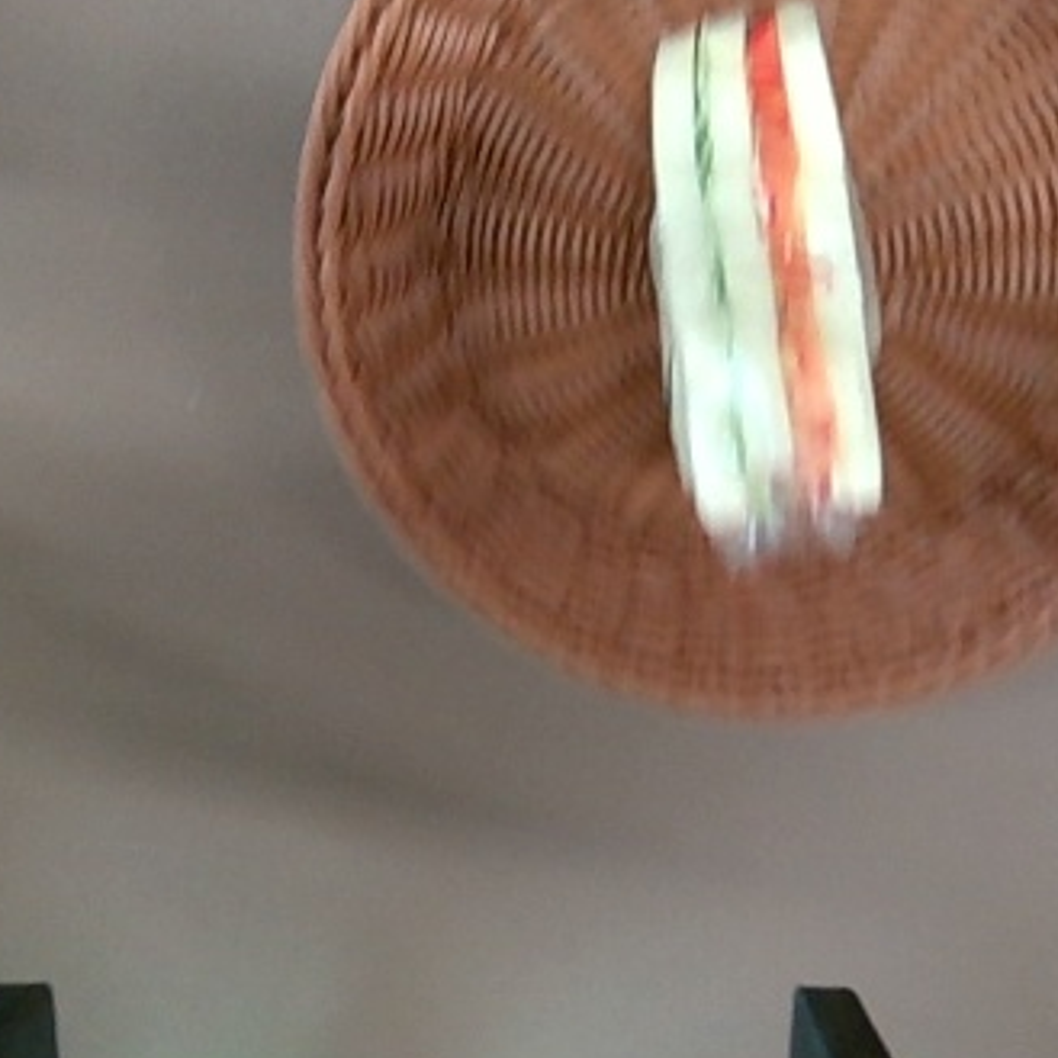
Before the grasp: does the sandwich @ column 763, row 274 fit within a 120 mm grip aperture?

Yep.

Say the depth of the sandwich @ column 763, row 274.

327 mm.

